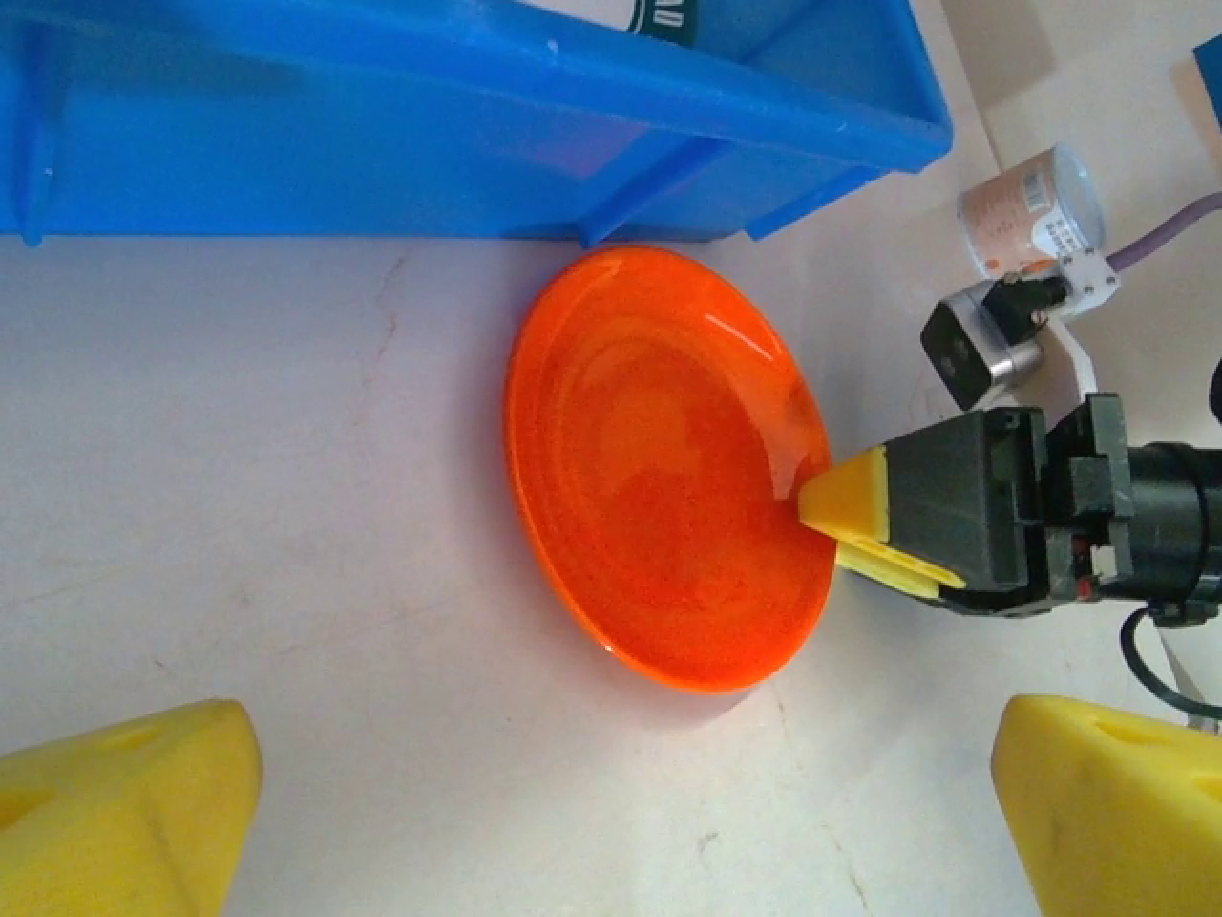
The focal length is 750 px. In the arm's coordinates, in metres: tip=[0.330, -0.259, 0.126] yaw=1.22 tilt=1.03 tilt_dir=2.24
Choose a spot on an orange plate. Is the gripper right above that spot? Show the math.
Orange plate: at (663, 430)
Going straight down, the gripper lands at: (316, 743)
Offset right in the picture ≈ 0.104 m
Offset up in the picture ≈ 0.103 m
Picture right, in the arm's axes = (cos(yaw), sin(yaw)) = (cos(1.22), sin(1.22)) = (0.344, 0.939)
Picture up, in the arm's axes = (-sin(yaw), cos(yaw)) = (-0.939, 0.344)
Move = offset right * picture right + offset up * picture up = 0.104 * (0.344, 0.939) + 0.103 * (-0.939, 0.344) = (-0.061, 0.133) m
Target = tip + move = (0.330, -0.259) + (-0.061, 0.133) = (0.269, -0.126) m
Length of the move = sqrt((-0.061)^2 + 0.133^2) = 0.146 m
Lined up (within 0.02 m)? 0.146 >= 0.02, so no
